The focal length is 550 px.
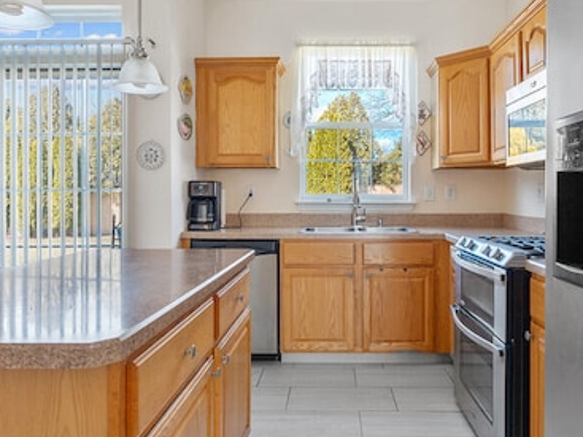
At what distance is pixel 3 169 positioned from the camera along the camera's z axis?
3.58 m

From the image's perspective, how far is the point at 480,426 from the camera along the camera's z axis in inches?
96.3

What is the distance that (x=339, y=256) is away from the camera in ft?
12.3

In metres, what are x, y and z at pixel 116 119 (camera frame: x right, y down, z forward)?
(-1.11, -0.63, 3.59)

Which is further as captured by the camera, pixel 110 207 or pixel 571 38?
pixel 110 207

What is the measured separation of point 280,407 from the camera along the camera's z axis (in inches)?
118

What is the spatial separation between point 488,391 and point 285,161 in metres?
2.60

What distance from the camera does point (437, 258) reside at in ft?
12.1

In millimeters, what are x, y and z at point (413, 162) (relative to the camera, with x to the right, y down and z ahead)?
(991, -449, 4368)

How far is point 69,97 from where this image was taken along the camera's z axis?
355 centimetres

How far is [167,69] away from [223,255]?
5.66ft

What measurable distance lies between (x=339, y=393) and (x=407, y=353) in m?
0.77

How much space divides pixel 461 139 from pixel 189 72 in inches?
77.6

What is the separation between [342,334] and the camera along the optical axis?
376cm

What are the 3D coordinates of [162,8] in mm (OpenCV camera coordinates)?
(-795, -1310, 3488)

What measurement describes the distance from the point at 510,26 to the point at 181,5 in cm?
211

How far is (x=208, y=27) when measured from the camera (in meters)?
4.42

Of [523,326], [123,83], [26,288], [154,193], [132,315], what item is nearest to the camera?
[132,315]

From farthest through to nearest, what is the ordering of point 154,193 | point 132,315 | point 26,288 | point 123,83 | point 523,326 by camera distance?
point 154,193 > point 123,83 > point 523,326 > point 26,288 > point 132,315

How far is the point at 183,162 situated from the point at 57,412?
2.96 m

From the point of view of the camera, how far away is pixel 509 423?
213 centimetres

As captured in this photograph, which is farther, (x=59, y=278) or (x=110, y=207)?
(x=110, y=207)

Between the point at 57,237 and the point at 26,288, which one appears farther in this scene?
the point at 57,237
